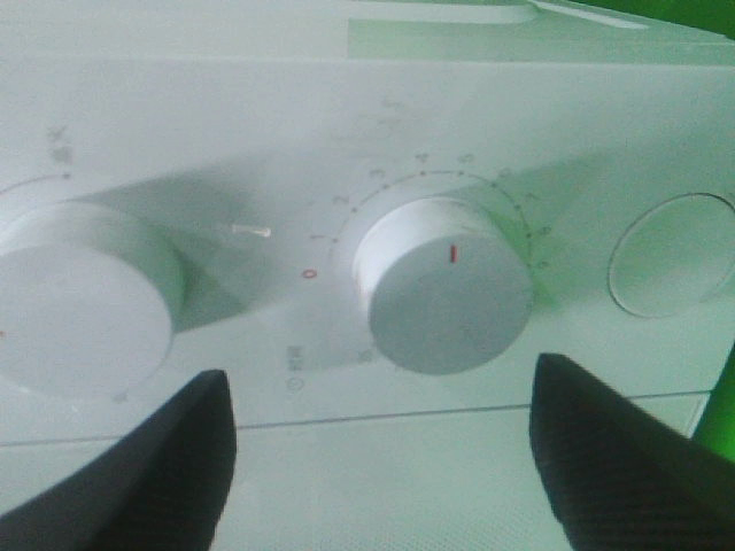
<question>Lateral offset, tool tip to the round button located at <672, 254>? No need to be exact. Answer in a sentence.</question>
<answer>The off-center distance of the round button located at <672, 254> from the gripper centerline is 7 centimeters right.</answer>
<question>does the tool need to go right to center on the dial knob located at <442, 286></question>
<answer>yes</answer>
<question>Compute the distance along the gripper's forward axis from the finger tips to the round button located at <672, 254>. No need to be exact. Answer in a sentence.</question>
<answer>Depth-wise, along the approach, the round button located at <672, 254> lies in front of the fingers by 3 centimeters.</answer>
